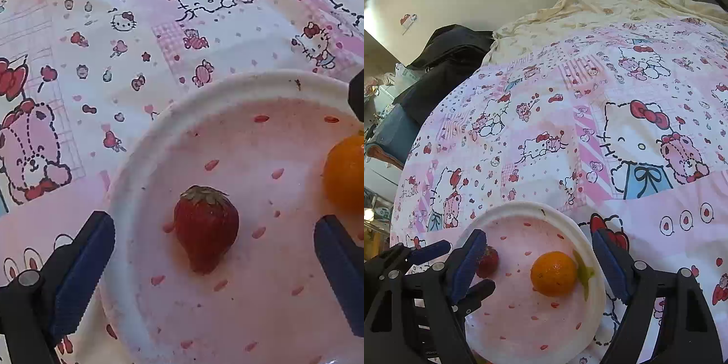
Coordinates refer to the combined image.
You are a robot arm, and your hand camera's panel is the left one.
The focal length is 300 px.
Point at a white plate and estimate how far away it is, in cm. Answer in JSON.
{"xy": [134, 167], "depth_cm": 14.6}
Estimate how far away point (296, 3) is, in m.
0.20
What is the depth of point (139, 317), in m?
0.12
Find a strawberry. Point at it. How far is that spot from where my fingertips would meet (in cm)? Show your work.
Where the fingertips would meet: at (213, 216), depth ≈ 13.1 cm
Strawberry: at (207, 227), depth ≈ 13.4 cm
Ahead = object depth - fingertip depth = 13.4 - 13.1 = 0.3 cm
Right of the fingertips ≈ -0.3 cm
Down from the fingertips ≈ 0.7 cm
Straight-line distance = √(ahead² + right² + down²) = √(0.3² + (-0.3)² + 0.7²) = 0.8 cm
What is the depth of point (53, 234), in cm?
13.6
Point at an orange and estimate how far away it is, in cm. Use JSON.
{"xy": [359, 174], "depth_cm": 14.2}
